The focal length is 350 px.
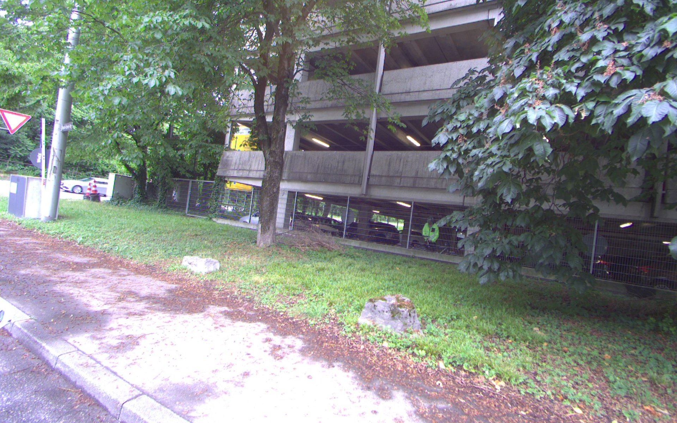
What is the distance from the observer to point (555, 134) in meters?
2.97

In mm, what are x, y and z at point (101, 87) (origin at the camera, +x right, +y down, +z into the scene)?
(-3390, -1834, 4951)

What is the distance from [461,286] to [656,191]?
14.2 feet

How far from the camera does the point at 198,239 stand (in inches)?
384

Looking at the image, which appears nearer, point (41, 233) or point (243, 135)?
point (41, 233)

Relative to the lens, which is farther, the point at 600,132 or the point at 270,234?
the point at 270,234

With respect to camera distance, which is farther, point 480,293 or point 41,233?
point 41,233

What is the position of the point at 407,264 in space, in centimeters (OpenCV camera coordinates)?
(172, 107, 893)

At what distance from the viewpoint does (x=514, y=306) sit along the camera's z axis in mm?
5557

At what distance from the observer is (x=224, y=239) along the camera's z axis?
9929 mm

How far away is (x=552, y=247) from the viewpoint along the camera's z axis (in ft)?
14.2

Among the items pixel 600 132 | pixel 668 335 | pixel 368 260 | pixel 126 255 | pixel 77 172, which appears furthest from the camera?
pixel 77 172

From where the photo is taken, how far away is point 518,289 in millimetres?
7206

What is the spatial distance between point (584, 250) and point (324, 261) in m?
4.96

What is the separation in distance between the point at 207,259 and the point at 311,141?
45.2ft

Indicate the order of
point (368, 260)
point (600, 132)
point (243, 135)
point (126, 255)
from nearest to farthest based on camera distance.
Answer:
point (600, 132) < point (126, 255) < point (368, 260) < point (243, 135)

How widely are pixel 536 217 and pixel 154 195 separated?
72.6ft

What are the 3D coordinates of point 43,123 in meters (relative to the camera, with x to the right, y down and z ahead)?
(-28.56, -9.02, 33.53)

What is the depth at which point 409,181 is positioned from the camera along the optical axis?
11.7 metres

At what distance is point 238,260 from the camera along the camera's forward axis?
743cm

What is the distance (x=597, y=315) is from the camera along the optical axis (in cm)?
552

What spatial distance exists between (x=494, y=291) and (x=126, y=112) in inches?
306

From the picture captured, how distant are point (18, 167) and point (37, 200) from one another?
3044 cm
